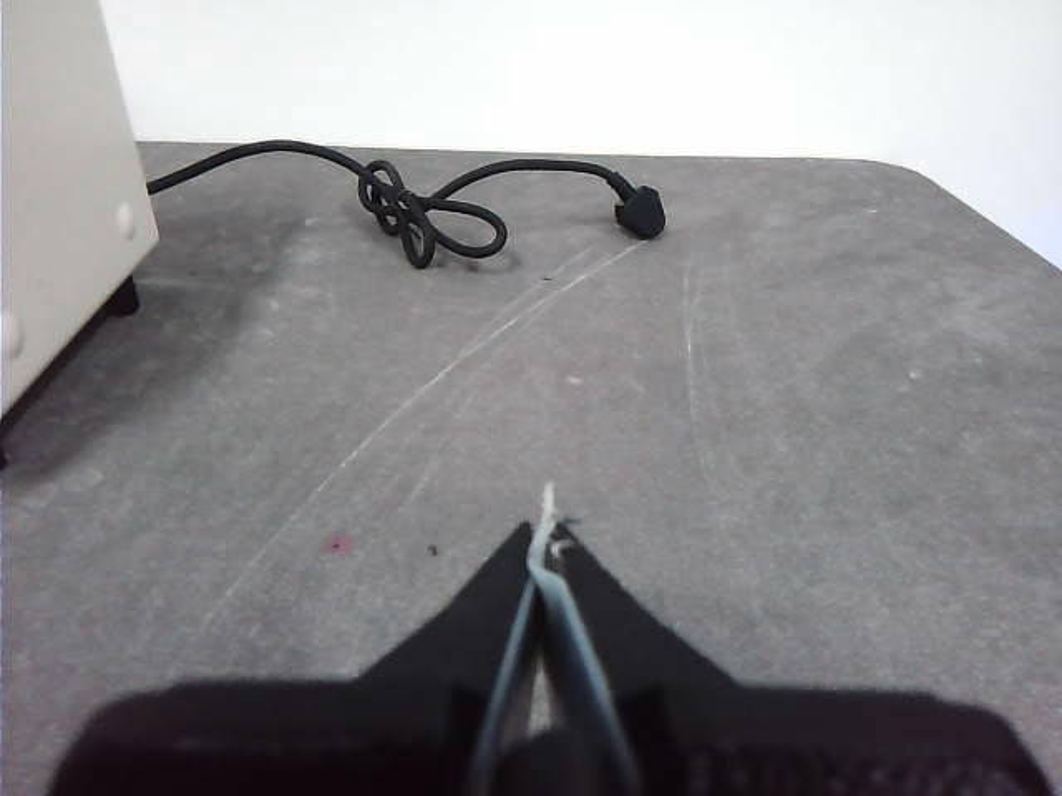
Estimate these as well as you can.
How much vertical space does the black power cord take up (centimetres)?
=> roughly 4.1 centimetres
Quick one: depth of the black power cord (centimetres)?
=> roughly 47.3 centimetres
